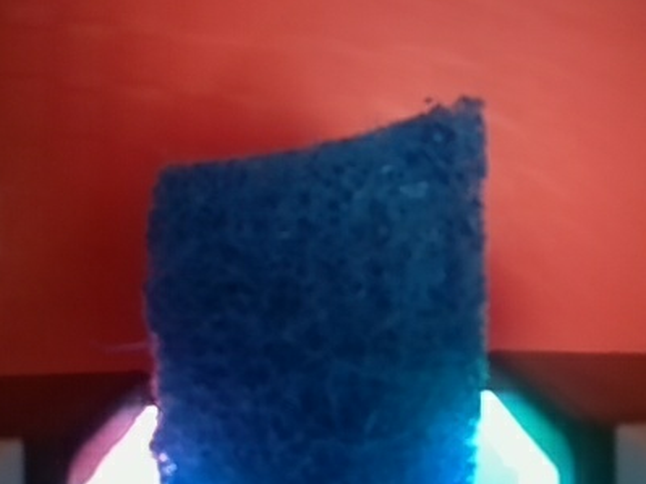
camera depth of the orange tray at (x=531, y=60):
0.10 metres
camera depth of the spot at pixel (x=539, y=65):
0.10 metres
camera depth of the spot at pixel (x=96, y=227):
0.10 metres
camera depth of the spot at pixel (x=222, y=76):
0.10 metres
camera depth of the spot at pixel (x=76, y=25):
0.09 metres
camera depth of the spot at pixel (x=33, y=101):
0.09 metres
